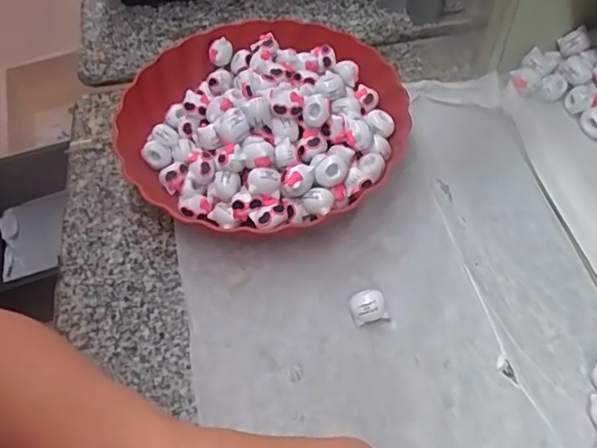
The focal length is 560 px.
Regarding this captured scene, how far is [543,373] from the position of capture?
38.5cm

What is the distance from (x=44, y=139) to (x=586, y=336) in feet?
5.34

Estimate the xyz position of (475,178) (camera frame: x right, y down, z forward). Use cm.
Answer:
(14.7, -3.8, 47.3)

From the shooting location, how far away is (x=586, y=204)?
1.451 feet

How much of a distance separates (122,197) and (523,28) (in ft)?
1.25

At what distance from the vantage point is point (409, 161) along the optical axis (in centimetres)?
48.8

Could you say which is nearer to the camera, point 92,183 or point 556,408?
point 556,408

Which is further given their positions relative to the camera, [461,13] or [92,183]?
[461,13]

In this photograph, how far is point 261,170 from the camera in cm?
42.0

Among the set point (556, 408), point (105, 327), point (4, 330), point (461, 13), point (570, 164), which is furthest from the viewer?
point (461, 13)

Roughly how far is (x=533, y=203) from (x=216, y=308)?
262mm

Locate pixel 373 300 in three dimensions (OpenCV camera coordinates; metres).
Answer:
(0.051, 0.053, 0.395)

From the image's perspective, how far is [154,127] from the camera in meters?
0.50

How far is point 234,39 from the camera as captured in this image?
54.5cm

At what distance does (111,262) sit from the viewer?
1.463 feet

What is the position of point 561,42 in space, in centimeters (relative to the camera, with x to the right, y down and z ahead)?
(23.3, -16.3, 49.9)

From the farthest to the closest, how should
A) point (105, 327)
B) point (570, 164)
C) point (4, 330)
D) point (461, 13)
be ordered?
point (461, 13)
point (570, 164)
point (105, 327)
point (4, 330)

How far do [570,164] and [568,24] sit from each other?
0.428 ft

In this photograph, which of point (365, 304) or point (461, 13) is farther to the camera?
point (461, 13)

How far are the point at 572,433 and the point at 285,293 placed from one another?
20.3 cm

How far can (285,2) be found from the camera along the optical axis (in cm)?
63.1

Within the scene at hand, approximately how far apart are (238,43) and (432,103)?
0.658 feet

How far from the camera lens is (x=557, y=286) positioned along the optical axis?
1.372 ft
